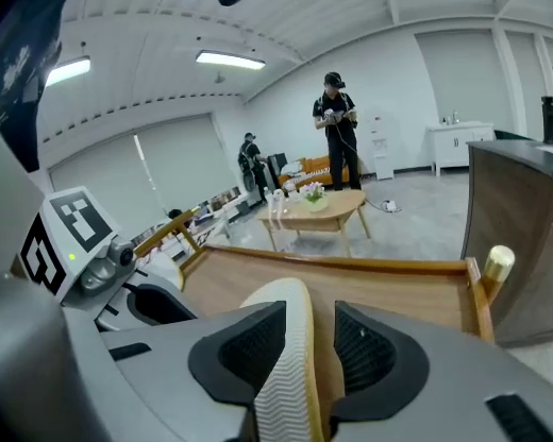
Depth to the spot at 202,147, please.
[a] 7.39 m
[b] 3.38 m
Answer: b
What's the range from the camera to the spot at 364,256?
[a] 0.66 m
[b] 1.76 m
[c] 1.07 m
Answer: c
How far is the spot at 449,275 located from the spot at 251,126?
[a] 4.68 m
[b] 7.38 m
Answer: a
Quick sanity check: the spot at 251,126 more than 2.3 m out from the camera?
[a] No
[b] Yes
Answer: b
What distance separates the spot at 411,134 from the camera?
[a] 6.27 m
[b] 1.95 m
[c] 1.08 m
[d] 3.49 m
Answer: b
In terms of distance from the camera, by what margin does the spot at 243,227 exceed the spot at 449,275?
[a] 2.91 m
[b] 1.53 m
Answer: a
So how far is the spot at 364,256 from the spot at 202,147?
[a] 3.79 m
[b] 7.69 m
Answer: a
